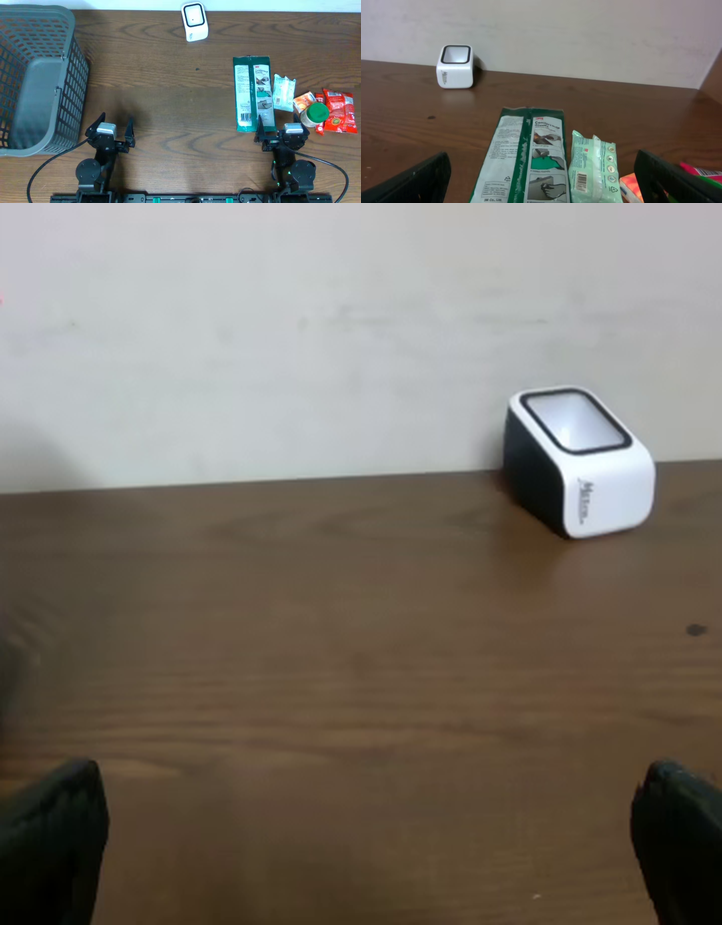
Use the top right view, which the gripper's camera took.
- Ranking point 700,63 and the pale green pack at 592,166 by distance from the camera, which comes out farther?
- point 700,63
- depth from camera for point 510,33
Give it in cm.
- 55.3 cm
- When you look at this photo, can you tell me which of the two, point 453,128 or point 538,187, is positioned farther away from the camera that took it?
- point 453,128
- How much distance lies between the pale green pack at 592,166 and point 609,124, point to point (cm)?
- 15.4 cm
- distance from camera to point 638,98 (cm)?
- 53.4 cm
- Can you tell how far point 609,124 is from the camera (cm)?
- 41.1 cm
- Estimate the distance between the camera and point 530,142. Give it in cm.
- 31.8 cm
